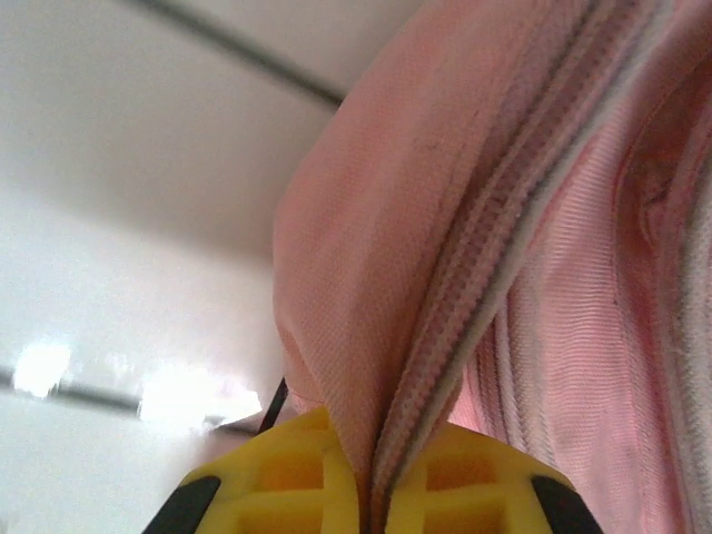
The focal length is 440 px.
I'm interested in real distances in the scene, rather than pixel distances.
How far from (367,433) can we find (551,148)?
2.08 inches

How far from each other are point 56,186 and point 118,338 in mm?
42

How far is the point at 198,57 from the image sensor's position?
103 mm

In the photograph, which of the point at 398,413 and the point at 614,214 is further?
the point at 614,214

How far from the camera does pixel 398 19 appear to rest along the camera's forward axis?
112mm

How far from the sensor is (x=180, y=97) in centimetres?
10.4

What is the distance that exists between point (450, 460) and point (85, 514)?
0.399 ft

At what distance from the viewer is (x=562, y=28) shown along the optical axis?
0.216 feet

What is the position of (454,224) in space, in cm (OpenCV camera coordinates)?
(1.6, -0.7, 6.9)

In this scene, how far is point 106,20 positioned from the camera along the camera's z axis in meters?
0.096

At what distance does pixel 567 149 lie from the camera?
6.8cm

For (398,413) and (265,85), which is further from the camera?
(265,85)

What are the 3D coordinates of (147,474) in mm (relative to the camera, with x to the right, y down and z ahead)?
(-63, 62, 133)

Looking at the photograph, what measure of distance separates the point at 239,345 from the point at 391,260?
2.88 inches

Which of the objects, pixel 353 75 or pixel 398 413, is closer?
pixel 398 413

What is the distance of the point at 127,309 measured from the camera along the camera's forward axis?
4.57 inches

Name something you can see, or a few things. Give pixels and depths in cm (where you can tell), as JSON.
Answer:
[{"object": "zipper track", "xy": [478, 278], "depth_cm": 6.8}, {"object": "backpack", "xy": [367, 223]}]

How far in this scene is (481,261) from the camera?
0.068m
